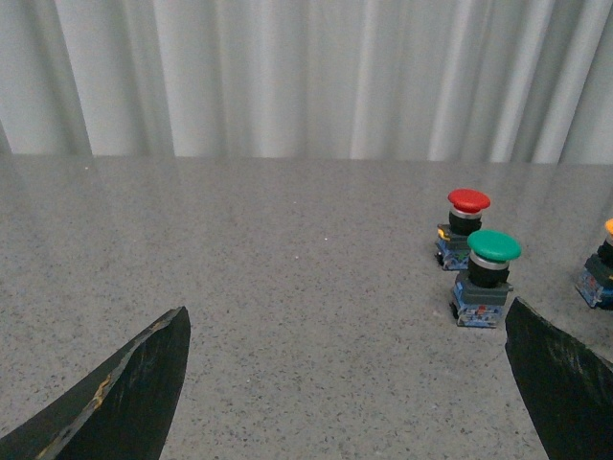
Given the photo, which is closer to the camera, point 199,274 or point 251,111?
point 199,274

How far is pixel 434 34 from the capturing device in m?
0.604

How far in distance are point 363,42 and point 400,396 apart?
533 millimetres

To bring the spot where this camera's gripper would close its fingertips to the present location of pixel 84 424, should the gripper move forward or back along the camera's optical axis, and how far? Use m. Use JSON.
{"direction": "back", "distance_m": 0.041}

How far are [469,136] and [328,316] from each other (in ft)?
1.704

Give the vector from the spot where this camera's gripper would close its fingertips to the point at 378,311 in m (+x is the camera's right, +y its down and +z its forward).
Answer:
(0.052, 0.047, 0.228)

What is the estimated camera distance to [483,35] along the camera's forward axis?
604 mm

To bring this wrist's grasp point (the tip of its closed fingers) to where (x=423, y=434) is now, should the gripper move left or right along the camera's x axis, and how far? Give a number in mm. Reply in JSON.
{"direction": "right", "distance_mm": 61}

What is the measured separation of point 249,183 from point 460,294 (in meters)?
0.372

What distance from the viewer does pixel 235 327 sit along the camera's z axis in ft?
1.022

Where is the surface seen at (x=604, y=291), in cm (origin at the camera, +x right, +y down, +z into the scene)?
(25.5, 4.8, 32.4)

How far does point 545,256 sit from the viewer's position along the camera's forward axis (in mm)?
412

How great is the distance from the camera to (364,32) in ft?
1.926

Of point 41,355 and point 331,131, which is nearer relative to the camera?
point 41,355

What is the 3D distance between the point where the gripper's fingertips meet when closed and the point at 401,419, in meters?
0.177

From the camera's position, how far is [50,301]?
338 mm

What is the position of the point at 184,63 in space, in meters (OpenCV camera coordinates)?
(-0.197, -0.279, 0.616)

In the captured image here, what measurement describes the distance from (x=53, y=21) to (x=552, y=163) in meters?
0.880

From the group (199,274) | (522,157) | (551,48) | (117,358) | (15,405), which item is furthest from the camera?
(522,157)

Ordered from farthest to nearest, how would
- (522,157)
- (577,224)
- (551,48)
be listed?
1. (522,157)
2. (551,48)
3. (577,224)

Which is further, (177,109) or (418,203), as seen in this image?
(177,109)

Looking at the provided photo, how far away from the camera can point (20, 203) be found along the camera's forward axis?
0.517 m

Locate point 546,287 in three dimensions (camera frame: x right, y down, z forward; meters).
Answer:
(0.230, 0.050, 0.363)

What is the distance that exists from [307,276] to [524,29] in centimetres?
54.0

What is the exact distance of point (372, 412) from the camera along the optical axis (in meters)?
0.244

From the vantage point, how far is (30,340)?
0.971 feet

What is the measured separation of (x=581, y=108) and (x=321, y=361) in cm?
67.2
